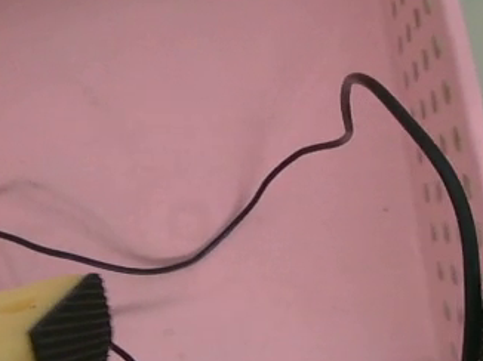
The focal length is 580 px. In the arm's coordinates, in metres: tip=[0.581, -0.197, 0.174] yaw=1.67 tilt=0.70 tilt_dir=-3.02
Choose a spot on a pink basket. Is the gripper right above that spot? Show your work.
Pink basket: pixel (440, 43)
Where the gripper would land: (303, 270)
Offset right in the image ≈ 0.042 m
Offset up in the image ≈ 0.072 m
Image right, in the arm's axes = (cos(yaw), sin(yaw)) = (cos(1.67), sin(1.67)) = (-0.099, 0.995)
Image up, in the arm's axes = (-sin(yaw), cos(yaw)) = (-0.995, -0.099)
Move = offset right × image right + offset up × image up = 0.042 × (-0.099, 0.995) + 0.072 × (-0.995, -0.099) = (-0.076, 0.035) m
New position = tip + move = (0.581, -0.197) + (-0.076, 0.035) = (0.505, -0.162) m
Distance to move = √((-0.076)² + 0.035²) = 0.084 m
Lined up (within 0.02 m)? 0.084 ≥ 0.02, so no
